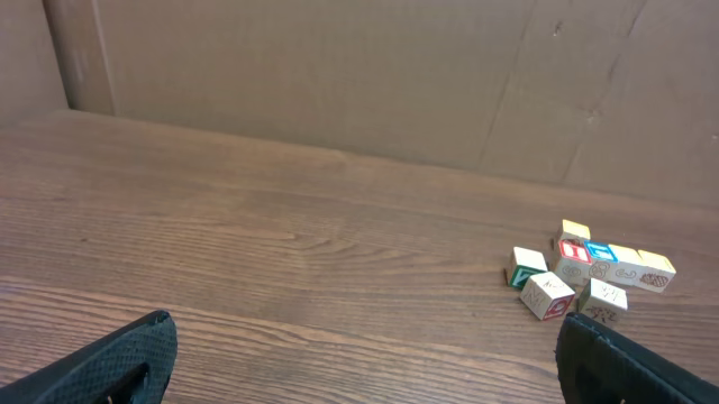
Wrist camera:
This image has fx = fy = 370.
Laterally, the pale block at <602, 297> lies away from the gripper tips by 223 millimetres to the right.
In the pointing direction, the distance still to close between the jaws and the pale block at <602, 297> is 190 millimetres.
